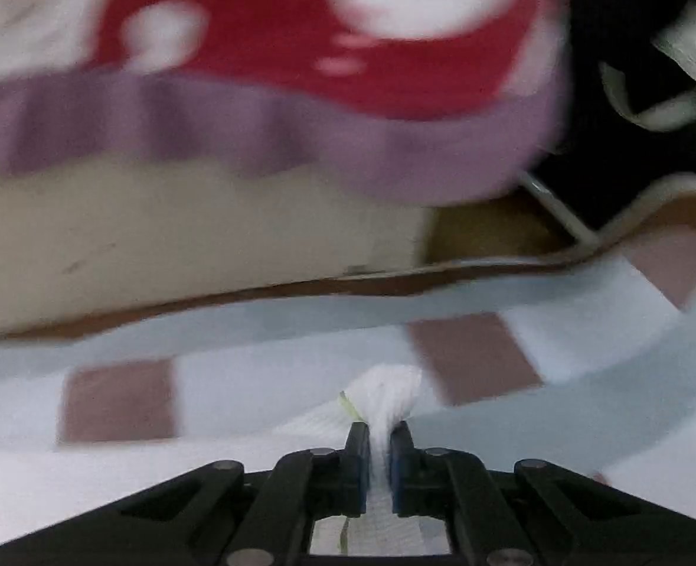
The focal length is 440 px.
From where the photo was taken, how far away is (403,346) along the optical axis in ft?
0.79

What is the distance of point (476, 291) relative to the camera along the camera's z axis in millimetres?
283

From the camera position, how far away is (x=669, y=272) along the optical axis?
0.25m

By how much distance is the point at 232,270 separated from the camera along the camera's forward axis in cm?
25.9

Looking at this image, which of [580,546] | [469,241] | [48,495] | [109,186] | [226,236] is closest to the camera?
[580,546]

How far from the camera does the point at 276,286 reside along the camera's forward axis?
0.27m

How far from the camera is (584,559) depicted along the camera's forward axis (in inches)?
1.86

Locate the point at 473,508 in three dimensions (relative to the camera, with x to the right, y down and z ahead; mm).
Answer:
(21, 39, 67)

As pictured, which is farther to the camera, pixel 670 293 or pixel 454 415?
pixel 670 293

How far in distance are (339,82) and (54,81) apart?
5.13 inches

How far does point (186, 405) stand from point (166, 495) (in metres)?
0.13

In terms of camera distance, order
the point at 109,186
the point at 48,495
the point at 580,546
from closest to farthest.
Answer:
the point at 580,546
the point at 48,495
the point at 109,186

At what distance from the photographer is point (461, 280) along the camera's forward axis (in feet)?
0.95

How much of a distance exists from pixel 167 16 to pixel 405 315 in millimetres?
206

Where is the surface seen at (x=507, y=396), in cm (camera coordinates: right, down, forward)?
(8.4, 5.9, 21.7)

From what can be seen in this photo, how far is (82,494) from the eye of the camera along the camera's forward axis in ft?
0.51

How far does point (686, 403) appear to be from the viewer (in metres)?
0.20

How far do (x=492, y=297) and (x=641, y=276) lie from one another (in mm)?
120

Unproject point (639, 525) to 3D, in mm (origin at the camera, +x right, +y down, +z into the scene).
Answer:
(47, 38, 52)

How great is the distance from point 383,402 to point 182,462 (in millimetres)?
101

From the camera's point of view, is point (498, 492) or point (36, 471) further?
point (36, 471)

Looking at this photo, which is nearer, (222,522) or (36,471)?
(222,522)

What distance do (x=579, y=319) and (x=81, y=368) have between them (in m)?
0.31
